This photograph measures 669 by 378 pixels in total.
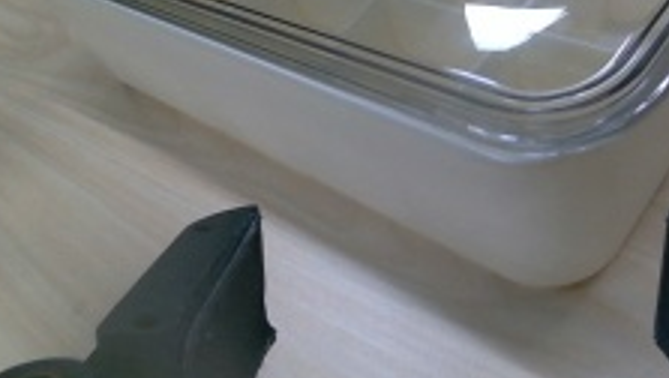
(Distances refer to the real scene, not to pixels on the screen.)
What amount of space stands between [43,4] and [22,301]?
24.0 centimetres

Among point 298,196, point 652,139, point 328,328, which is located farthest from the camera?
point 298,196

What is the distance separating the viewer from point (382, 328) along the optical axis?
0.702 ft

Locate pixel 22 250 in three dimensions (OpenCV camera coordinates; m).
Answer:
(-0.137, 0.028, 0.304)

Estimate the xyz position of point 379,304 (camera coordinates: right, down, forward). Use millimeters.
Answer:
(16, 39, 220)

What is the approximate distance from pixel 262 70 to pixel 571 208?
95mm

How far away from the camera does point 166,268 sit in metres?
0.085

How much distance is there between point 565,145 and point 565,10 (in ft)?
0.360

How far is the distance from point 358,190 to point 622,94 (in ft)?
0.341

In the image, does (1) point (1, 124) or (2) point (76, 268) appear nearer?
(2) point (76, 268)

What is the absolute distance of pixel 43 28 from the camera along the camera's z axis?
0.427 metres

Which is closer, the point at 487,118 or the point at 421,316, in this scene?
the point at 487,118

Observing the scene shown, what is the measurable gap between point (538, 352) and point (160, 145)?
20.0cm

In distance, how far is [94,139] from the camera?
336 millimetres

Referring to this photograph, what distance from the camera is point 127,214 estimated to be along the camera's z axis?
293 millimetres

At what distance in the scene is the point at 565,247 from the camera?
0.573 ft

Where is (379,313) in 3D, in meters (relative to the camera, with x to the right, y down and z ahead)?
(0.016, 0.042, 0.218)

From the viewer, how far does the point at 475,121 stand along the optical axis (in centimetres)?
15.0

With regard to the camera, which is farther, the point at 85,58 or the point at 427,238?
the point at 85,58

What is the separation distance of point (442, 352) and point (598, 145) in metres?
0.090

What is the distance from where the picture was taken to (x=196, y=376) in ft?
0.240

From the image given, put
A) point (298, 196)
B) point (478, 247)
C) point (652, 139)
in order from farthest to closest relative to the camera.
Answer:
1. point (298, 196)
2. point (478, 247)
3. point (652, 139)

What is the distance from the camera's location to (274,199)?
267 millimetres
